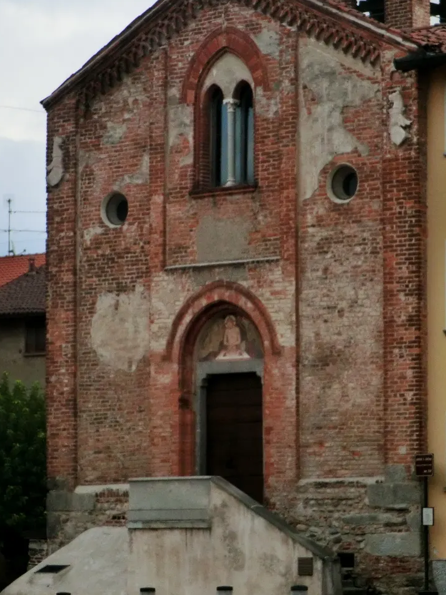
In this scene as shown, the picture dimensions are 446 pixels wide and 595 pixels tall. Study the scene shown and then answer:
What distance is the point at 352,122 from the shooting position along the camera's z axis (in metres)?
30.4

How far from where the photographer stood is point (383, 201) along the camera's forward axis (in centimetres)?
2972

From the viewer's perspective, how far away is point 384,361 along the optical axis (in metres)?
29.5

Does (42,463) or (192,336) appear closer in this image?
(192,336)

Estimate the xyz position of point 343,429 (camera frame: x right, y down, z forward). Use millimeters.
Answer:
(2016, 2214, 29906)

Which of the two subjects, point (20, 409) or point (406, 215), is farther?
point (20, 409)

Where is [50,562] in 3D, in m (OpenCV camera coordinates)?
(-3.03, 4.65, 31.23)

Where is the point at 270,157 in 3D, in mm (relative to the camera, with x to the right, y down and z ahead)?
(840, -2471, 31198)

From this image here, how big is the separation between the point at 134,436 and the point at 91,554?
2475 millimetres

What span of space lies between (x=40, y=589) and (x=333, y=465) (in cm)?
546

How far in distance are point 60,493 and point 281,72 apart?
28.9 ft

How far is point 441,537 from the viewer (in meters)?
28.6

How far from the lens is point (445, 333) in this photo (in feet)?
95.5

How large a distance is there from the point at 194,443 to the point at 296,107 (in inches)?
248

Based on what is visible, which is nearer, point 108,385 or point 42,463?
point 108,385

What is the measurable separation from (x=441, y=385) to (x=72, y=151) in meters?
9.04

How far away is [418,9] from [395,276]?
9.35 metres

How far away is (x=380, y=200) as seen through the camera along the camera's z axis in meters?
29.9

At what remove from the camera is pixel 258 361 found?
3134 cm

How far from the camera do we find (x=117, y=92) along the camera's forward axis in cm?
3350

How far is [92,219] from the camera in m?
33.4
